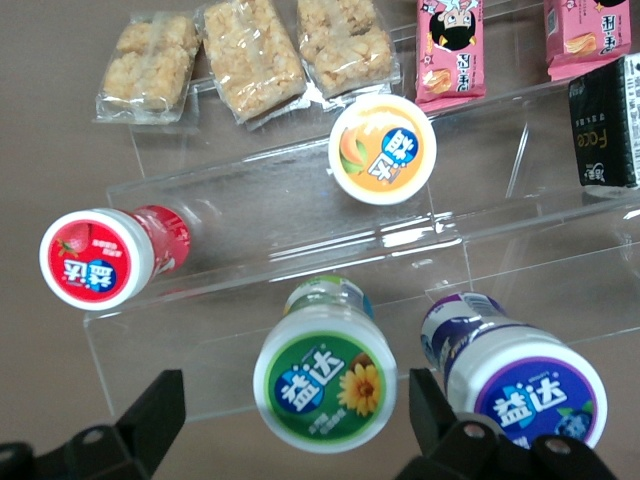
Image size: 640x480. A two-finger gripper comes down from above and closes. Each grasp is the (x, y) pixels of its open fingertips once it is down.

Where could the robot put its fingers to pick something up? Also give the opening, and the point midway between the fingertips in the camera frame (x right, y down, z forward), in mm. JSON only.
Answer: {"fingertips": [[330, 106], [420, 206]], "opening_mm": 76, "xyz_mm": [30, -48, 220]}

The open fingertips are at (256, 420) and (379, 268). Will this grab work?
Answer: Yes

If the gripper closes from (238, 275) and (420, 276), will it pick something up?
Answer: No

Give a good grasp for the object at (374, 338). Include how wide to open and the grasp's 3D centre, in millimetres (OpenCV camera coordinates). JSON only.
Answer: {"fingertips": [[241, 349], [412, 360]], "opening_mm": 76, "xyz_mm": [1, 51, 171]}

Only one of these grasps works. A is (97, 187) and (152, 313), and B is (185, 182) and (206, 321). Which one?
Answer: A

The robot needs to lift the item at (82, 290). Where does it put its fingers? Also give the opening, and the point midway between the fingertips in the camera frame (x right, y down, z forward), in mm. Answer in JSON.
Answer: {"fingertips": [[100, 192], [140, 312]], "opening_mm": 76, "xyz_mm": [-123, 8, 232]}

